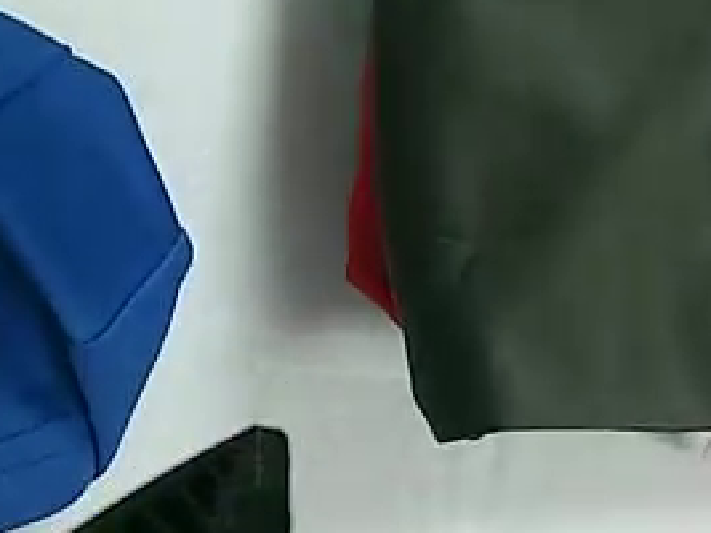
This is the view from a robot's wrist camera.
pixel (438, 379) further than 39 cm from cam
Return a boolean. False
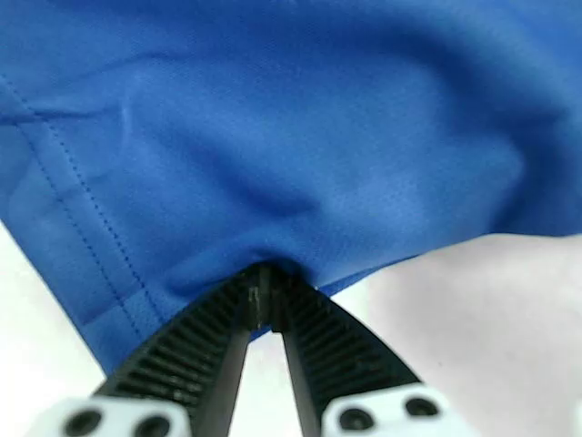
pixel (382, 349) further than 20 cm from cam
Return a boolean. False
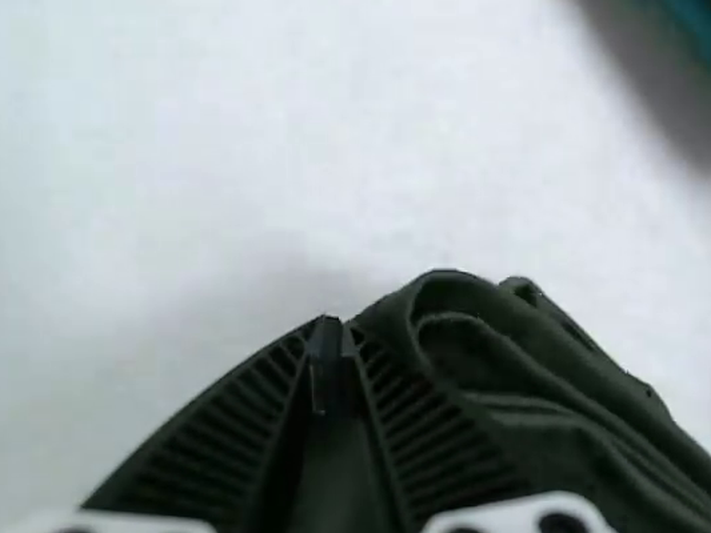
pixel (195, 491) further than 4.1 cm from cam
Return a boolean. True
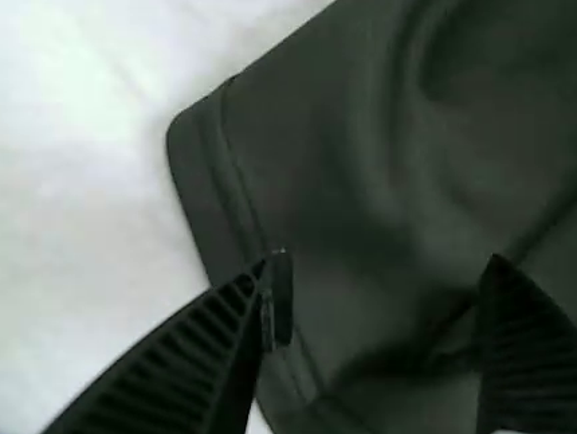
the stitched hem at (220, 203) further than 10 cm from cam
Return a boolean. True
